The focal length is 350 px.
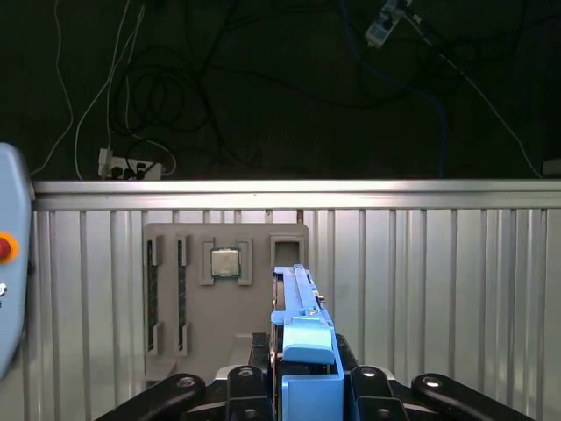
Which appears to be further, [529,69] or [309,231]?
[529,69]

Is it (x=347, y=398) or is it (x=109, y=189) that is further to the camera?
(x=109, y=189)

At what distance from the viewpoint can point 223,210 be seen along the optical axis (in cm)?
44.4

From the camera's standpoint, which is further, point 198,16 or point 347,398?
point 198,16

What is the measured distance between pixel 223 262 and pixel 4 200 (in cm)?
26.8

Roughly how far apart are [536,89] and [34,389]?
169.2 cm

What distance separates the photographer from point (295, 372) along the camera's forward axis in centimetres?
11.7

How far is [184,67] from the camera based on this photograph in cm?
126.9

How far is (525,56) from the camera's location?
50.57 inches

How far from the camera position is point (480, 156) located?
1301mm

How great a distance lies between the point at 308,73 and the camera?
127.4 centimetres

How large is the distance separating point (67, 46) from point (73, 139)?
347mm

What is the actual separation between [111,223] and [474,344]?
1.643ft

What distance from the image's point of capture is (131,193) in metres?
0.442

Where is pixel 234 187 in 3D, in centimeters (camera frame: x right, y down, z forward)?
(-5.9, -3.6, 44.3)

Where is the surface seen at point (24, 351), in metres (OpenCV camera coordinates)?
(-0.334, 0.177, 0.447)

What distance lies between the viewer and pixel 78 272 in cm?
44.4
